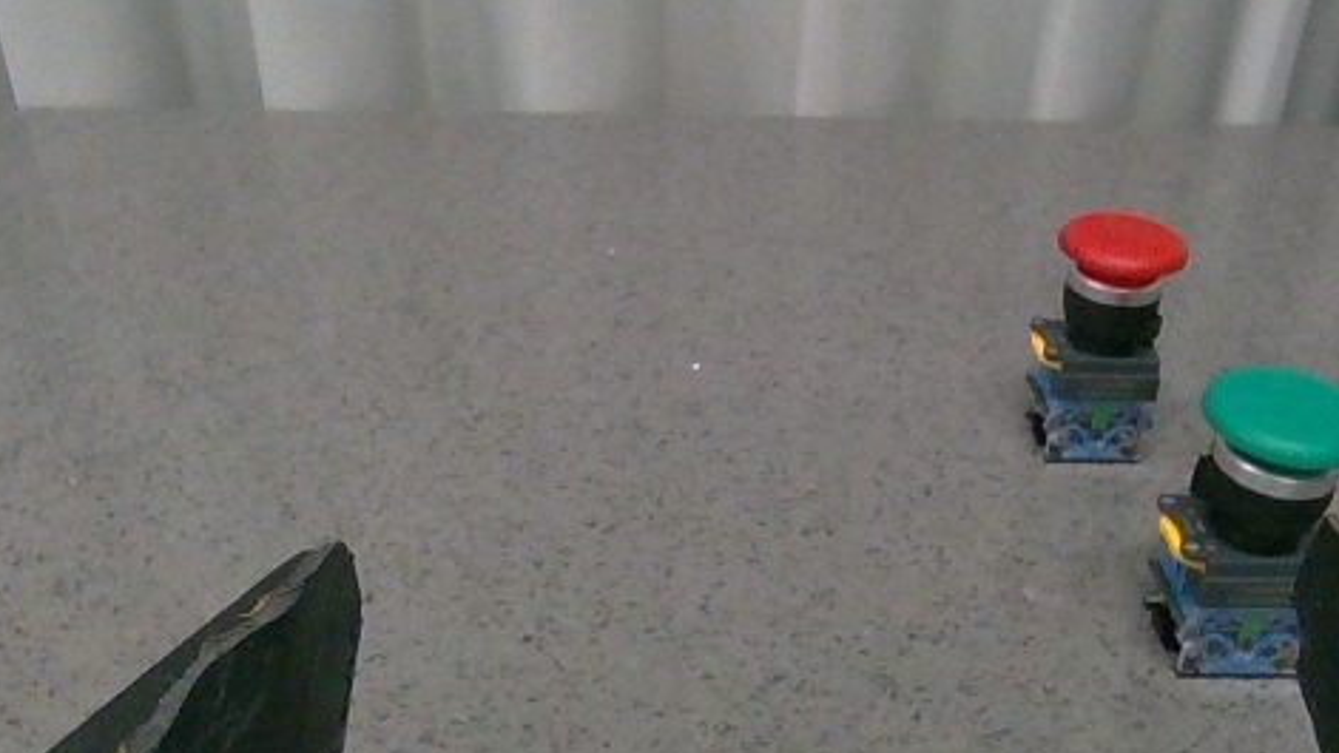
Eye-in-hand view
Question: In the photo, compared with the red button near x=1118, y=251, is the green button near x=1289, y=421 down or up?
Answer: down

Question: Based on the image, is the red button near x=1118, y=251 more than 1.7 centimetres across? Reply YES or NO.
Answer: YES.

Question: hey, quick one: which side does the green button near x=1289, y=421 need to scoot toward to be centred horizontally in the picture?
Answer: left

